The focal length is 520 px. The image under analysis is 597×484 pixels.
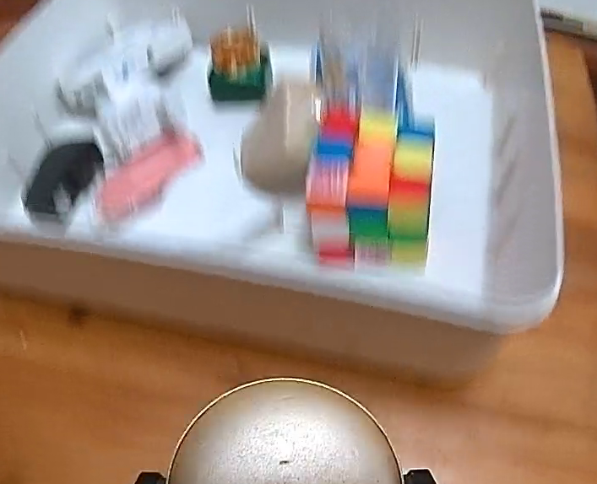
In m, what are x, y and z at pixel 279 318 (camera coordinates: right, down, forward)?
(-0.007, 0.030, 0.202)

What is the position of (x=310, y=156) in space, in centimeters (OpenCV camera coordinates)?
(0.6, -4.1, 25.0)

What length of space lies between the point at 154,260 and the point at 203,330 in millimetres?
69

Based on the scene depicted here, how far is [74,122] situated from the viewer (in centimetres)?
34.6

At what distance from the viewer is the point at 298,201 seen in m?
0.285

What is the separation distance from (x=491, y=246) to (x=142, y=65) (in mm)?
243

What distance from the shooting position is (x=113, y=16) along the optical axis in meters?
0.361

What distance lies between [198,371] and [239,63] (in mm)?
190

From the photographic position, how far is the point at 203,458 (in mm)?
103

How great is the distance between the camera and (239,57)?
0.311 meters

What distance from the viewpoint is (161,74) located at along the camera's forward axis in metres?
0.354

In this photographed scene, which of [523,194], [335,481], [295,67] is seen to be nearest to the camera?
[335,481]

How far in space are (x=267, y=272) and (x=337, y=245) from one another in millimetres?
83

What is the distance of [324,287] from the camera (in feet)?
0.548

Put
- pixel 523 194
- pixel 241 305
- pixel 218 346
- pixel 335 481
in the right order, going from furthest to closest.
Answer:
pixel 218 346
pixel 523 194
pixel 241 305
pixel 335 481

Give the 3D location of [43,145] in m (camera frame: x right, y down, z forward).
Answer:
(-0.172, -0.073, 0.325)

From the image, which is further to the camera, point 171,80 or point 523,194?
point 171,80

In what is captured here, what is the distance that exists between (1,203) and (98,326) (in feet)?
0.385

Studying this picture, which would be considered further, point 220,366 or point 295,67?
point 295,67

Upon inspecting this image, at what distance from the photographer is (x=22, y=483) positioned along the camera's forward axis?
209mm

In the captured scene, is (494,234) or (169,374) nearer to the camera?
(169,374)

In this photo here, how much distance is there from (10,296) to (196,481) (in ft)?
0.741

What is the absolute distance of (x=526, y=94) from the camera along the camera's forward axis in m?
0.246
